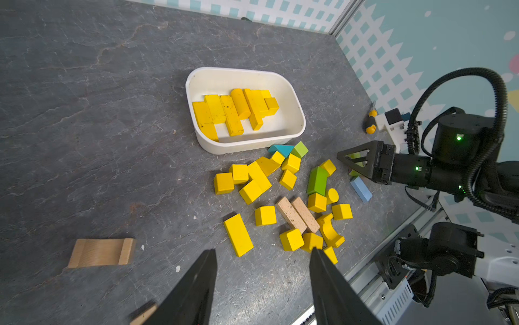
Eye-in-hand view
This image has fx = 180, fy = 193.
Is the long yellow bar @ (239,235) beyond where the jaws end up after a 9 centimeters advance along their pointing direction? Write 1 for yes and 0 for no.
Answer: 1
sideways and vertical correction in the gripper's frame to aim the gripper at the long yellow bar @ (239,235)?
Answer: 39 millimeters to the left and 163 millimeters down.
